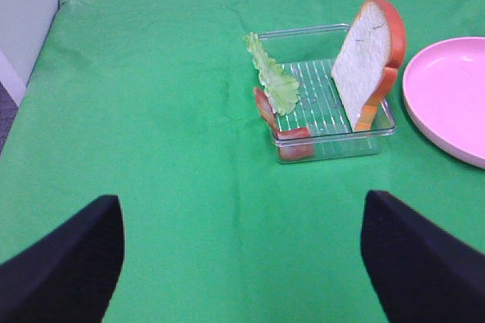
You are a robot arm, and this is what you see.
**Relative to the pale green lettuce leaf, is a leftward gripper move in the camera view a move toward or away from it?
A) toward B) away from**
B

**If the gripper swept sideways toward the pale green lettuce leaf, which of its sides, right or left, would the gripper reach first, as seen from the camera?
A) right B) left**
B

